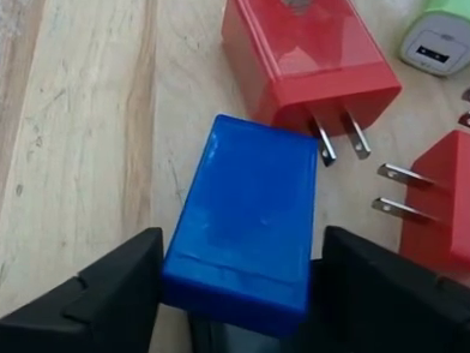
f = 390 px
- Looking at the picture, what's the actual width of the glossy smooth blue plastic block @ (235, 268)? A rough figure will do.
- 32 mm.
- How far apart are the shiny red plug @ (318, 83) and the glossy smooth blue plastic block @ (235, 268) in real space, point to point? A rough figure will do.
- 67 mm.
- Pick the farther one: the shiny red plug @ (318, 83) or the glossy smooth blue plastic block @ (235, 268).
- The shiny red plug.
